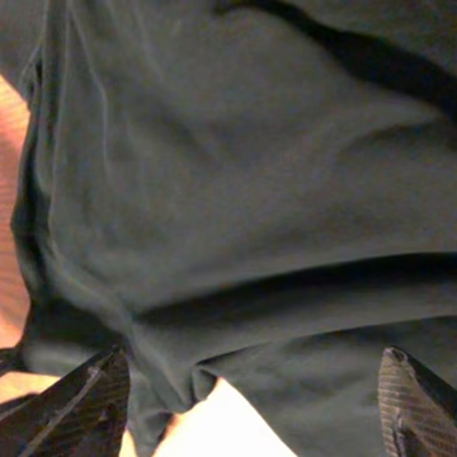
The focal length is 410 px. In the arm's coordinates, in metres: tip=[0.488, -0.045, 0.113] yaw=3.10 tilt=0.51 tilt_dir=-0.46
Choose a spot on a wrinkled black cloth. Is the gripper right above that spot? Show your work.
Wrinkled black cloth: at (335, 191)
Going straight down, the gripper lands at: (370, 248)
Gap right in the picture ~ -0.018 m
Gap up in the picture ~ 0.026 m
Picture right, in the arm's axes = (cos(yaw), sin(yaw)) = (cos(3.10), sin(3.10)) = (-0.999, 0.042)
Picture up, in the arm's axes = (-sin(yaw), cos(yaw)) = (-0.042, -0.999)
Move = gap right * picture right + gap up * picture up = -0.018 * (-0.999, 0.042) + 0.026 * (-0.042, -0.999) = (0.017, -0.027) m
Goal = tip + move = (0.488, -0.045) + (0.017, -0.027) = (0.505, -0.072) m
Length of the move = sqrt(0.017**2 + (-0.027)**2) = 0.032 m
Lined up (within 0.02 m)? 0.032 >= 0.02, so no
